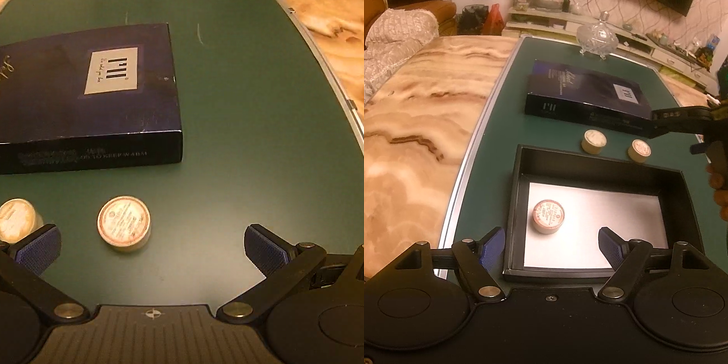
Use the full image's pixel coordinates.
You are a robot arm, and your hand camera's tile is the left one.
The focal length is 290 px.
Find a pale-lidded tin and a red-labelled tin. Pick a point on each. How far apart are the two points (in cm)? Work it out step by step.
Pale-lidded tin: pixel (15, 221), depth ≈ 21.7 cm
Red-labelled tin: pixel (123, 223), depth ≈ 21.2 cm
Difference across the image ≈ 9.2 cm
Depth difference = 21.7 - 21.2 = 0.5 cm
Distance = √(difference across the image² + depth difference²) = √(9.2² + 0.5²) = 9.2 cm
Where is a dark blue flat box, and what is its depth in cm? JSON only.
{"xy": [63, 101], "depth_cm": 25.1}
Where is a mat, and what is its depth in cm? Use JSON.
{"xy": [253, 124], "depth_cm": 28.5}
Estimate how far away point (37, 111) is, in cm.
24.7
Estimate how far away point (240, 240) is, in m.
0.22
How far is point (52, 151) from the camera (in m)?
0.24
